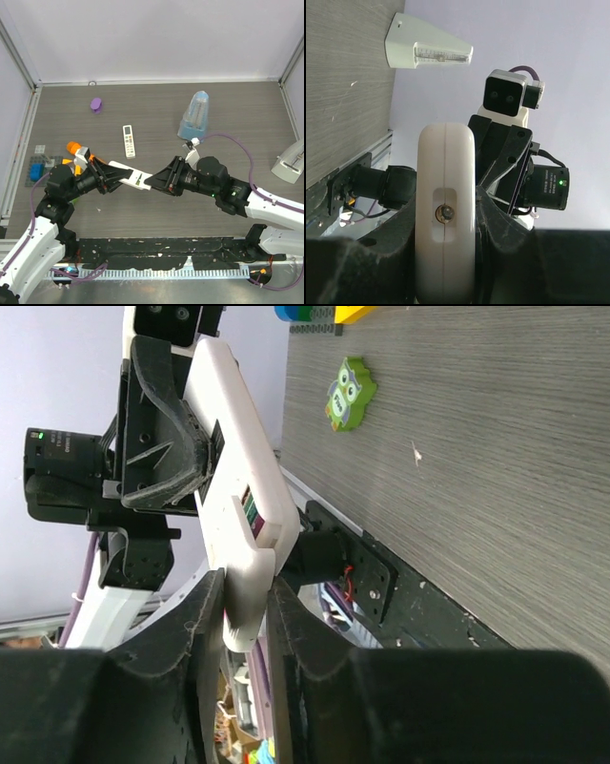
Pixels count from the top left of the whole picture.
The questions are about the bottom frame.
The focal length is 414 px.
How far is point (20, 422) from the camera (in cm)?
60.8
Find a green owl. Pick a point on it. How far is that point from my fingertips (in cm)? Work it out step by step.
Where the fingertips would meet: at (244, 583), depth ≈ 14.9 cm
Green owl: at (349, 393), depth ≈ 42.5 cm
Ahead = object depth - fingertip depth = 42.5 - 14.9 = 27.6 cm
Right of the fingertips ≈ 10.3 cm
Down from the fingertips ≈ -16.4 cm
Total distance = √(ahead² + right² + down²) = √(27.6² + 10.3² + (-16.4)²) = 33.7 cm
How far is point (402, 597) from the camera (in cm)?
40.0
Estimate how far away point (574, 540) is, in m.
0.242
